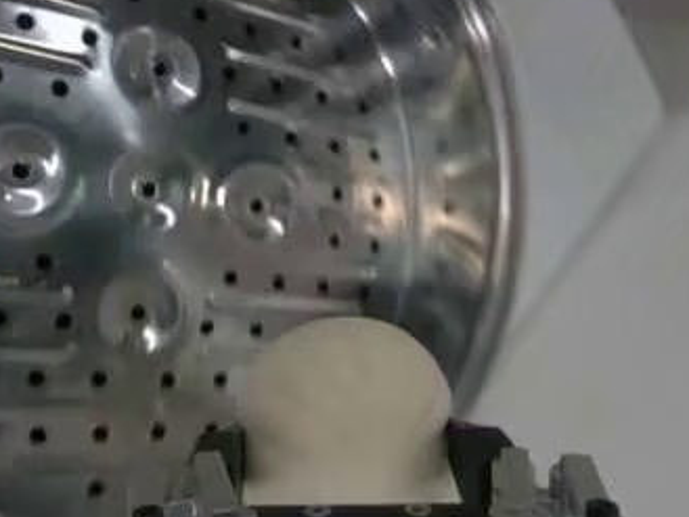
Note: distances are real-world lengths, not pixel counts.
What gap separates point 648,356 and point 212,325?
0.359 meters

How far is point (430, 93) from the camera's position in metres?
0.330

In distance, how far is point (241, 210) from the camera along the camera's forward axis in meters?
0.314

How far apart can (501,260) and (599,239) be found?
0.380m

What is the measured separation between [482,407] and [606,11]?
40.9 cm

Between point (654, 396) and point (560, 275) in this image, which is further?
point (560, 275)

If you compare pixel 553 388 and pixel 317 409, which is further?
pixel 553 388

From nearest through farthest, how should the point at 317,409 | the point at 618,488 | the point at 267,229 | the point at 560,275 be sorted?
the point at 317,409 < the point at 267,229 < the point at 618,488 < the point at 560,275

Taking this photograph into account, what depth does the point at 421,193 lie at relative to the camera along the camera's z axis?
341 mm

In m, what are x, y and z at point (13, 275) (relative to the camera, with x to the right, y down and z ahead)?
(-0.128, 0.006, 0.262)

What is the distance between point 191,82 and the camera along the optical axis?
30.4 centimetres

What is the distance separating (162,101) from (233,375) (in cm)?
12.5

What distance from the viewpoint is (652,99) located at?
73.2 centimetres

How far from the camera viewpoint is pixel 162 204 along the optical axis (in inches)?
11.62

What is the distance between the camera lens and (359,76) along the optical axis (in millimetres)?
342

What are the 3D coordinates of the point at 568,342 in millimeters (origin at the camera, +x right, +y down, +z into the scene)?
(187, 70, 581)

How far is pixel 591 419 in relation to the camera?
0.503 metres
